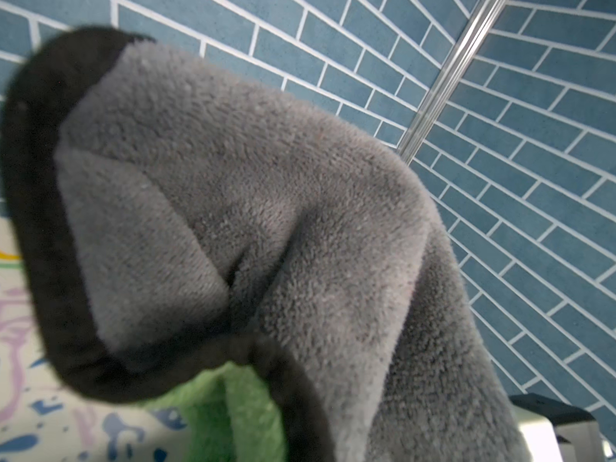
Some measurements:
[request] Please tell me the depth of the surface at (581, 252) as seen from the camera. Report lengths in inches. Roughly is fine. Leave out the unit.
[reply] 16
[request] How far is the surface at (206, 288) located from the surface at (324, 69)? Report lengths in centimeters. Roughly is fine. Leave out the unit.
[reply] 44
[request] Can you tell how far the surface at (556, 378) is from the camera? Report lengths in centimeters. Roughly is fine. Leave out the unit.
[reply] 43
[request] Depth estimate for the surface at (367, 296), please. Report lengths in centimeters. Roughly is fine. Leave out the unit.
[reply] 6
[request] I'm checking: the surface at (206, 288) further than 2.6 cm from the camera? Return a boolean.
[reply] True
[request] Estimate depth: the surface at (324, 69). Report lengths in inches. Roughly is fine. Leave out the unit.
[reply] 17
